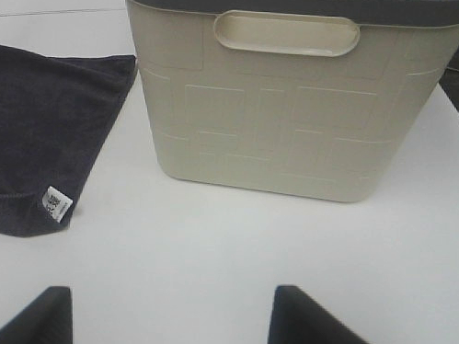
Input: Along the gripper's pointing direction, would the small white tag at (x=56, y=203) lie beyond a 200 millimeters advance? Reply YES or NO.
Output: YES.
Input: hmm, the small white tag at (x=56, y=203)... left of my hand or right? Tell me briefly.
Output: The small white tag at (x=56, y=203) lies to the gripper's left.
